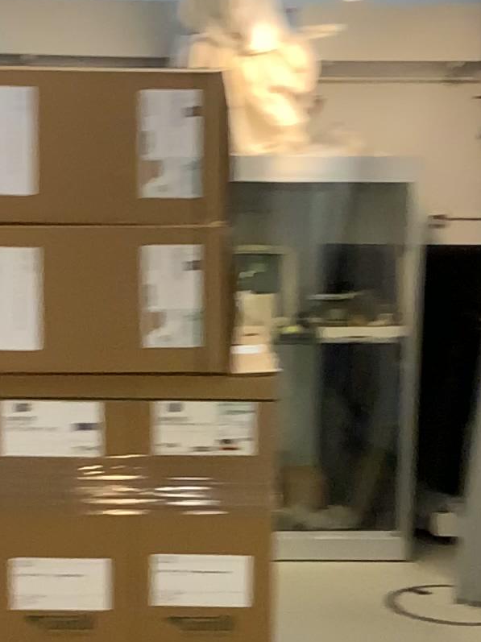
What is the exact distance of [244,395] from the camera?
229 centimetres

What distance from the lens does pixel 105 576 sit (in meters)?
2.27

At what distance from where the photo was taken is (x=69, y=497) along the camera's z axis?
2258 millimetres

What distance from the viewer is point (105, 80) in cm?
222

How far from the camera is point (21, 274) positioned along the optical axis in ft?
7.32

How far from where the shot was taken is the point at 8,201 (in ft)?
7.29

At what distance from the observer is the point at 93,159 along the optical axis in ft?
7.27

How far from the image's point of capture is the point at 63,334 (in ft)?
7.33
